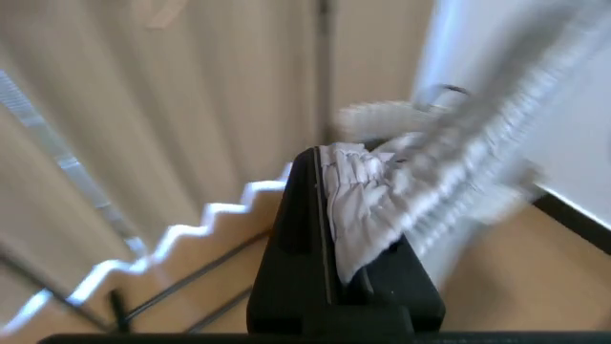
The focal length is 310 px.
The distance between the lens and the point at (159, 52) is seventy-six centimetres.
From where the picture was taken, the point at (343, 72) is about one hundred twelve centimetres away.
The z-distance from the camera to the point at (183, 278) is one hundred seven centimetres.
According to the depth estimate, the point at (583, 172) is one hundred ten centimetres from the camera.
